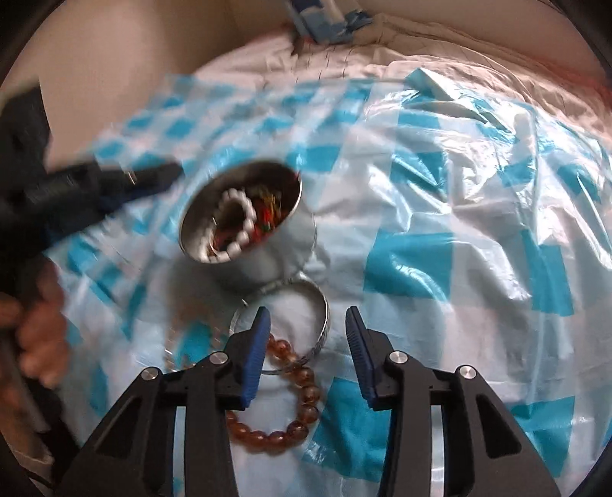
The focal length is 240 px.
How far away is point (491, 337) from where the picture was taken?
97 mm

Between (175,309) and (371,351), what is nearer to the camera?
(371,351)

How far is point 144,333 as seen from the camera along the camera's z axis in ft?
0.47

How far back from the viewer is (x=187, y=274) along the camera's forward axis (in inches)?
7.36

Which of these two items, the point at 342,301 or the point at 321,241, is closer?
the point at 342,301

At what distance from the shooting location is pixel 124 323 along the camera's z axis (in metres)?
0.17

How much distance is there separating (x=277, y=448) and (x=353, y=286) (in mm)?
109

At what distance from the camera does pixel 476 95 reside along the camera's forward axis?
9.98 inches

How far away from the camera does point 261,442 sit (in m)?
0.10

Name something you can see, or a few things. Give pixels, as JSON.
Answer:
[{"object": "amber bracelet", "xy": [301, 386]}]

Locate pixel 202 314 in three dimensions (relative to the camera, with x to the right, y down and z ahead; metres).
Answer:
(-0.081, 0.044, 0.164)

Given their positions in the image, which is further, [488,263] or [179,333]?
[179,333]

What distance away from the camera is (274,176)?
0.17 meters

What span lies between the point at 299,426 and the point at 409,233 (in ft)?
0.47

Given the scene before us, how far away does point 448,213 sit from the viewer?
6.29 inches

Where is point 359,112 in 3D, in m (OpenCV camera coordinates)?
(0.076, -0.211, 0.291)

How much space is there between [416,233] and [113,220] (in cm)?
38.6

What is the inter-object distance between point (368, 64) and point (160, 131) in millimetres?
537
